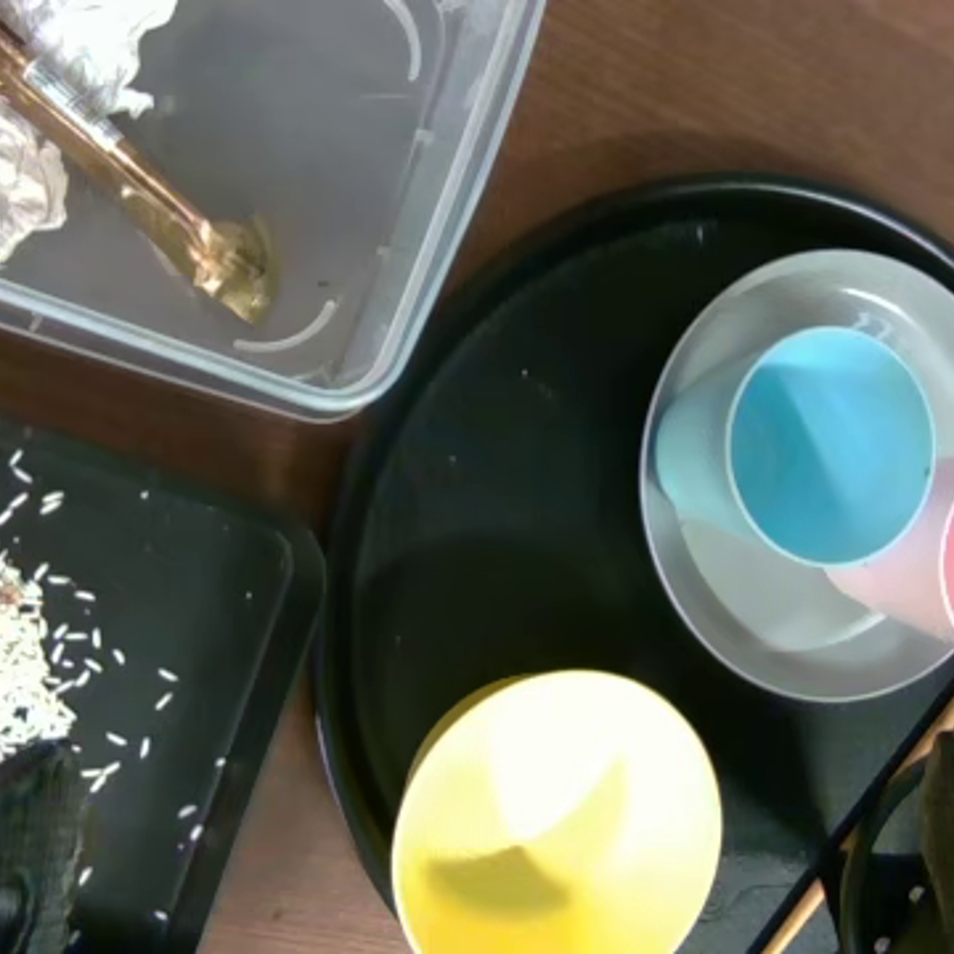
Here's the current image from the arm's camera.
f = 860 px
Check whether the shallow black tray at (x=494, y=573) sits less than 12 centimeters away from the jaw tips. No
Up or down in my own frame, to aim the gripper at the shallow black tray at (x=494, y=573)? Down
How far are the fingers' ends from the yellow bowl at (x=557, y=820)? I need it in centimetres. About 27 centimeters
